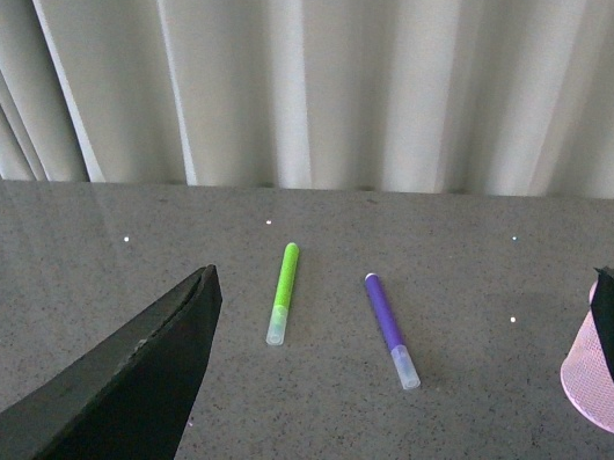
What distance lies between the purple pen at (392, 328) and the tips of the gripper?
Something like 35.1 centimetres.
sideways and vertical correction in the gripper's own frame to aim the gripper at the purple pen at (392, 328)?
Shift 2.2 centimetres to the right and 26.1 centimetres down.
